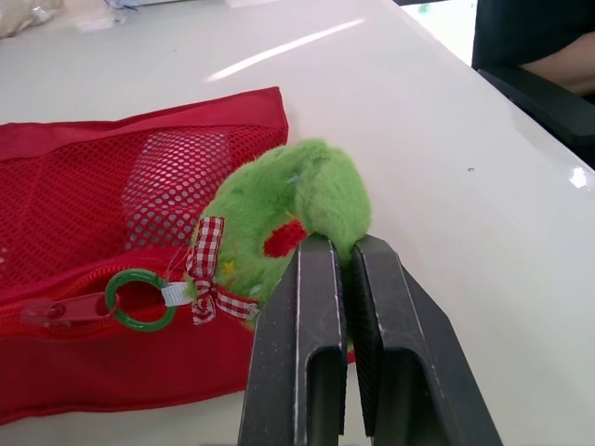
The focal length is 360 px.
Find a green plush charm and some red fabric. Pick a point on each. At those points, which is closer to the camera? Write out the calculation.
Green plush charm: pixel (302, 190), depth ~ 10.0 cm
Red fabric: pixel (102, 199), depth ~ 18.5 cm
Comparison: 10.0 < 18.5
Closer to the camera: green plush charm
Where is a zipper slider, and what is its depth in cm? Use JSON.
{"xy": [46, 313], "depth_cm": 12.0}
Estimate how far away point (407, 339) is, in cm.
6.0
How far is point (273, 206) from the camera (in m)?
0.114
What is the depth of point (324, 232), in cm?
8.7
